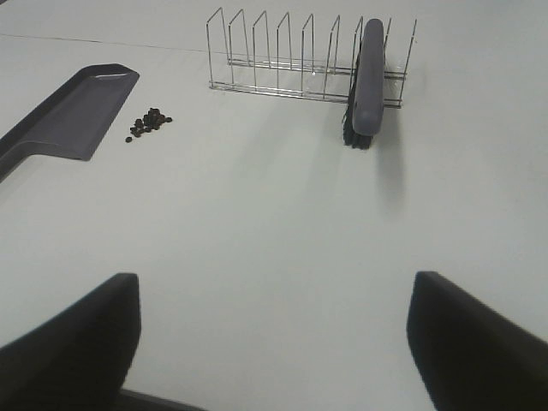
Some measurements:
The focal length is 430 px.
**How should I move — left/right, up/down — so the gripper aims at the brush at <368, 77> (centimeters)? Answer in a sentence.**
The in-plane displacement between the gripper axis and the brush at <368, 77> amounts to 10.8 centimeters right and 2.2 centimeters up.

**Question for the scene: gripper goes 92 centimeters ahead in its facing direction — is the brush at <368, 77> still beyond it? Write 1 for yes and 0 for no.**
0

